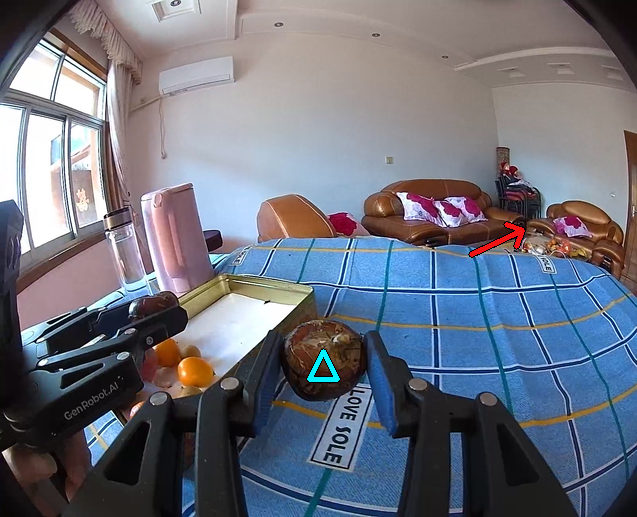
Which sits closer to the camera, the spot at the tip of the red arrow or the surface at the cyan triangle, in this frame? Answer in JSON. {"value": "surface at the cyan triangle"}
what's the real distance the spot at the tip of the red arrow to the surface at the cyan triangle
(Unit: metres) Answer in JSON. {"value_m": 3.67}
